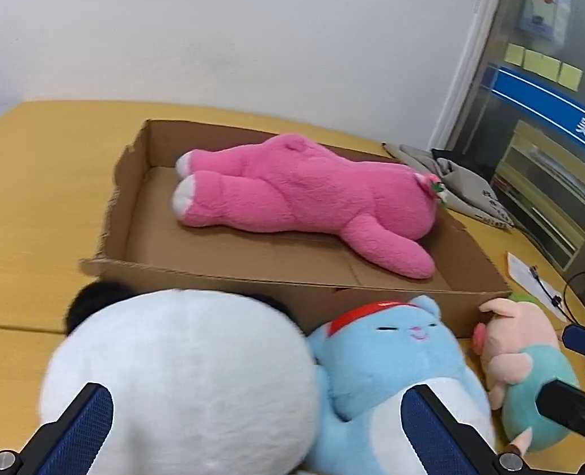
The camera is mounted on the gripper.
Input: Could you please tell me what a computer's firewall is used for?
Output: A firewall monitors network traffic and blocks connections that are not allowed by its rules.
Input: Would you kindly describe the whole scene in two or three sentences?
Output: Several soft toys are gathered on a yellowish wooden surface, with a pink one lying inside an open brown box. In front of the box are a large white toy with black parts, a blue toy and a pink-and-teal toy. A grey cloth-like item lies behind the box, near a dark rack on the right and a pale wall.
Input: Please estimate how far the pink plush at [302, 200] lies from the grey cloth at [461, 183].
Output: Approximately 59.2 cm.
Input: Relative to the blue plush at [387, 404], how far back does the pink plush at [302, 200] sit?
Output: Approximately 21.4 cm.
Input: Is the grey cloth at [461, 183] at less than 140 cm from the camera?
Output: Yes.
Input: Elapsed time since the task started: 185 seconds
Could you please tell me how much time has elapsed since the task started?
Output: The elapsed time is 185 seconds.
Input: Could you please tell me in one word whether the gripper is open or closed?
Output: Open
